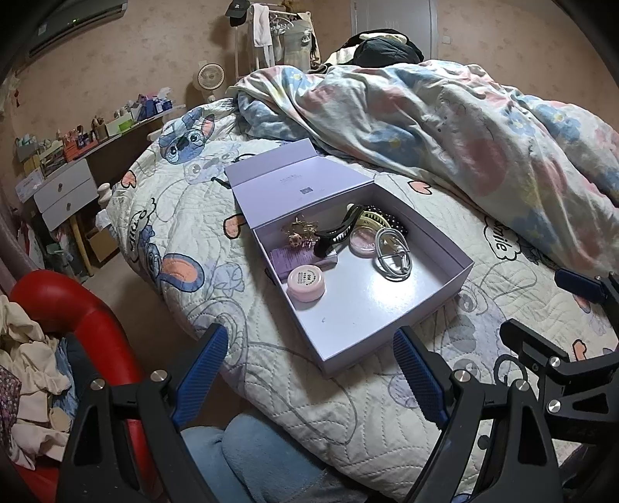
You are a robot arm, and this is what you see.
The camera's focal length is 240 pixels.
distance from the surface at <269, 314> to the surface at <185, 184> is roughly 0.441 m
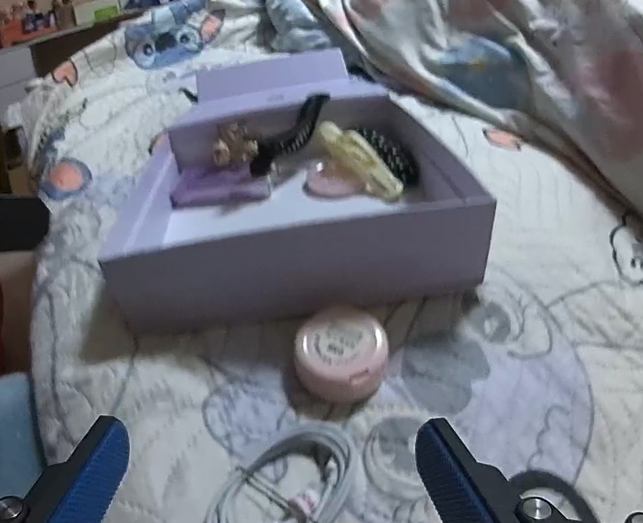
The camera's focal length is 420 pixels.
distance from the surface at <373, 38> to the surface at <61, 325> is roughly 0.629 m
